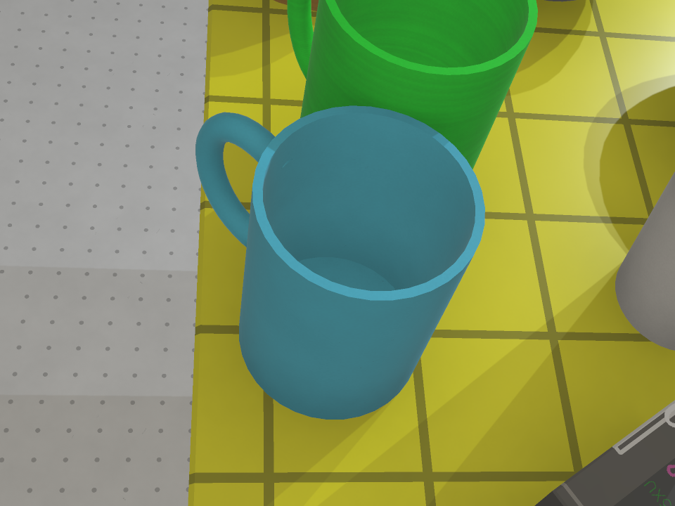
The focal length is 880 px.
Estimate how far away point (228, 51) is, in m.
0.410
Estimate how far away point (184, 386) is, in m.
1.125
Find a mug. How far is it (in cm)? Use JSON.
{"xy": [350, 231], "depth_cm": 33.7}
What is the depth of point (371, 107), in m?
0.281
